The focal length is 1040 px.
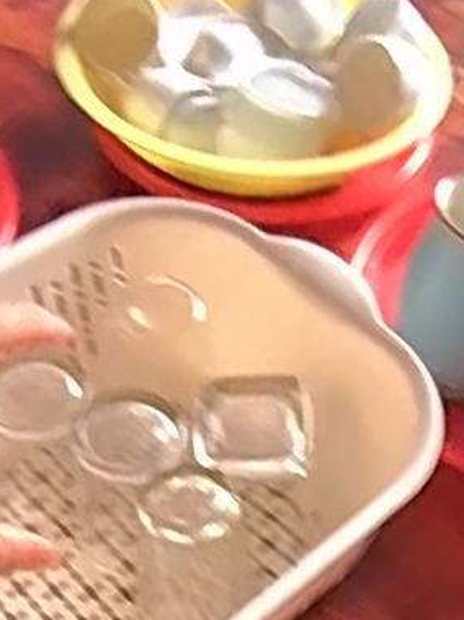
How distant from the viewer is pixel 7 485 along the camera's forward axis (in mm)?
538

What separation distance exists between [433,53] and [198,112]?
16.9 cm

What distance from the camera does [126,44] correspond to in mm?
742

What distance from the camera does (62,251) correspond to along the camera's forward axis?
53.4cm

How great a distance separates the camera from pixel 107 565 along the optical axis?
0.504 meters

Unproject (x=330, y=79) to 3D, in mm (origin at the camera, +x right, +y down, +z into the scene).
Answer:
(65, -150, 695)

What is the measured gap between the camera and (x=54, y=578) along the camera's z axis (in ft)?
1.630

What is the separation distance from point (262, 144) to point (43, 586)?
1.019 feet

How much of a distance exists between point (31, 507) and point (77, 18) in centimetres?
35.4

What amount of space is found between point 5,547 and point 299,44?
0.497 m

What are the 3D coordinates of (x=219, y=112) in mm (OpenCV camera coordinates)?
(-7, -125, 679)

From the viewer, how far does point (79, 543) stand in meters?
0.512

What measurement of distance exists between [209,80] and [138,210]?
20.3 centimetres

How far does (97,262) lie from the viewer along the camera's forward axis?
0.550 meters

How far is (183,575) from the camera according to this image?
0.494 m

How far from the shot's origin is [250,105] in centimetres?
67.7

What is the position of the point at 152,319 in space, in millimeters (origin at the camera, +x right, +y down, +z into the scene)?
(-37, 5, 495)
